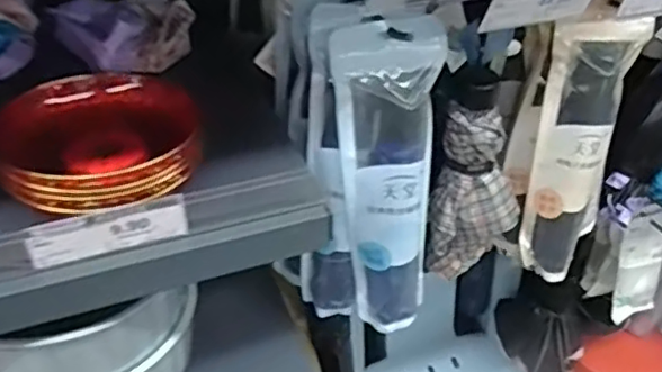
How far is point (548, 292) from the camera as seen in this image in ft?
3.69

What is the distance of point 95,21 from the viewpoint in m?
0.70

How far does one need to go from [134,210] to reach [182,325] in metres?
0.19

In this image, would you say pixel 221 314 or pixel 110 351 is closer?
pixel 110 351

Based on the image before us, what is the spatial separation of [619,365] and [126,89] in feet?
3.58

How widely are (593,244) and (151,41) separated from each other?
30.58 inches

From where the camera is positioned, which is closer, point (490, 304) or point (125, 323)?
point (125, 323)

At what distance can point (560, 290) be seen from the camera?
1119 millimetres

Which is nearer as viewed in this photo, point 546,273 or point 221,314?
point 546,273

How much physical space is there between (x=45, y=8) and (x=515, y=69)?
466 millimetres

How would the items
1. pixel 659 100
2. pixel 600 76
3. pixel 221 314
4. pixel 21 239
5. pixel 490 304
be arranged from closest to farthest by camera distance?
pixel 21 239 < pixel 600 76 < pixel 659 100 < pixel 221 314 < pixel 490 304

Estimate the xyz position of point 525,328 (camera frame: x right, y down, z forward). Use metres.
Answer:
(0.335, 0.247, 1.131)

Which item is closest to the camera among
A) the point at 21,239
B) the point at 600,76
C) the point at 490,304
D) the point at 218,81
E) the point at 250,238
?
the point at 21,239

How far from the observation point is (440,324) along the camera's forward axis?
129.9 cm

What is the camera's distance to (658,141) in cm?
76.2

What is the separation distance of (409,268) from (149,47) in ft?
1.09

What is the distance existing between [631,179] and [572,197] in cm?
17.1

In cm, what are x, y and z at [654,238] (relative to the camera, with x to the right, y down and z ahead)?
(51.5, 8.4, 103.1)

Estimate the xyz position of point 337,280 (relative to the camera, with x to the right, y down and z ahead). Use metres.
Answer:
(0.007, 0.098, 0.700)

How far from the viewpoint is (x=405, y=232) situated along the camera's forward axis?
0.64 m

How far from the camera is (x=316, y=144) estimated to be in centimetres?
61.8

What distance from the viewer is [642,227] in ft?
3.34

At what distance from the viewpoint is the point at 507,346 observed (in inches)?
45.31
